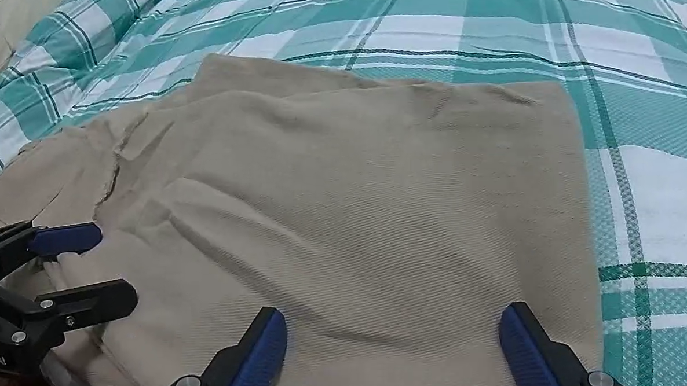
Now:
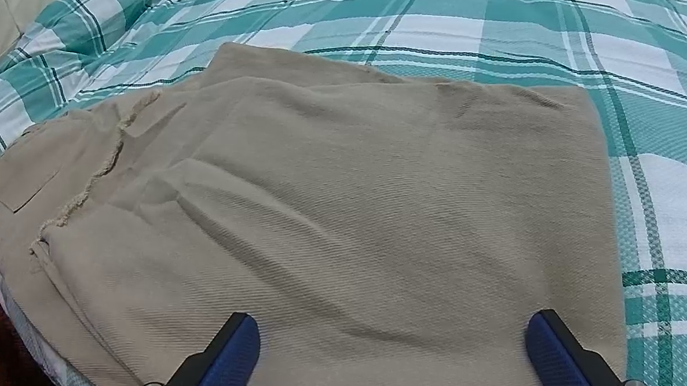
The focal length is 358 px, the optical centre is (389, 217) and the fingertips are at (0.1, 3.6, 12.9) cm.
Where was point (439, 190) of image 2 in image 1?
[410, 194]
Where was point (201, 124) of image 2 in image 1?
[189, 142]
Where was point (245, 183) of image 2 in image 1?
[229, 197]
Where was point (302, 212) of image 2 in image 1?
[281, 223]
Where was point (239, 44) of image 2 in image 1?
[223, 56]
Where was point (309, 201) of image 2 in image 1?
[287, 212]
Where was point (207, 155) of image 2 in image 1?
[195, 174]
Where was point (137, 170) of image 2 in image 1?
[136, 192]
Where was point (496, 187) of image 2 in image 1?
[468, 188]
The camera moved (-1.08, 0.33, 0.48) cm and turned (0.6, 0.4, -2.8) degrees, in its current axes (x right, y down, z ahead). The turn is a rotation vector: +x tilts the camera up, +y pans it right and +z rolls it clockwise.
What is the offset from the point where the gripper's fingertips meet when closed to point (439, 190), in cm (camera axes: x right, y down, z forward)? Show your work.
Match in image 1: (410, 194)
Lens distortion: small
Without the rotation = (410, 194) rotated by (-0.6, -0.4, 2.8) degrees = (408, 199)
Disparity in x = 408 - 439 = -31 px
Pixels from centre = 408 - 389 = 19 px
Depth = (focal length × move right - pixels from centre × move ahead) / disparity = (358 × (-1.08) - 19 × 0.48) / (-31) = (-386.64 - 9.12) / (-31) = -395.76 / (-31) = 12.8 cm
Right of the camera = (x - centre x) × depth / focal length = (439 - 389) × 12.8 / 358 = 1.8 cm
Down from the camera = (y - centre y) × depth / focal length = (190 - 217) × 12.8 / 358 = -1.0 cm
From the fingertips = (right, down, depth) - fingertips = (1.8, -1.0, 12.8) - (0.1, 3.6, 12.9) = (1.7, -4.6, -0.1) cm
Between the fingers? no
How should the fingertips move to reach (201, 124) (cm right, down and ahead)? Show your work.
Match in image 1: (189, 142)
Lens distortion: too large to triangulate
Depth by eye ≈ 18.9 cm
Right of the camera ≈ -11.4 cm
Down from the camera ≈ -5.6 cm
From the fingertips = (right, down, depth) - fingertips = (-11.4, -5.6, 18.9) - (0.1, 3.6, 12.9) = (-11.5, -9.2, 6.0) cm
Between the fingers? no
